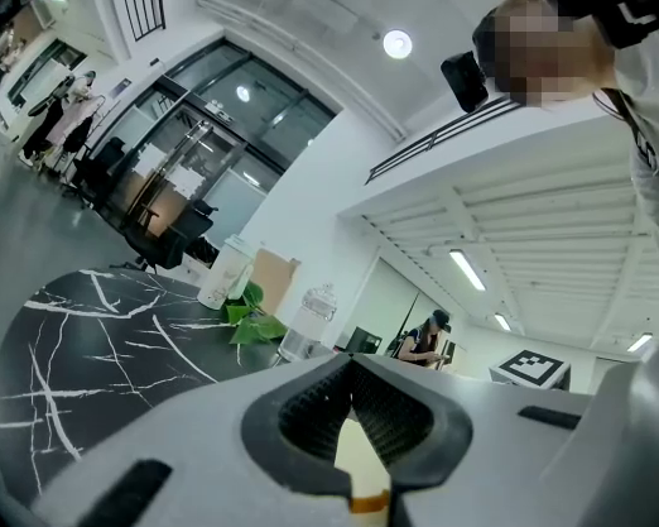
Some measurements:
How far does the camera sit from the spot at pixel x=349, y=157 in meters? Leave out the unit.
3.52
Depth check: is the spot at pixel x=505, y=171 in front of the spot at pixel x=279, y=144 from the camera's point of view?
Yes.
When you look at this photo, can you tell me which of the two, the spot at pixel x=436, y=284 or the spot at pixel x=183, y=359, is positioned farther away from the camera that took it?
spot at pixel x=436, y=284
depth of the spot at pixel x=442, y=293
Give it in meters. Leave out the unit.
4.71
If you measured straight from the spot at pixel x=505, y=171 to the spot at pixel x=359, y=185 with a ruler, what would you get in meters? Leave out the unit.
2.67
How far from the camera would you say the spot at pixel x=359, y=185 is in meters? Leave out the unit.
3.62
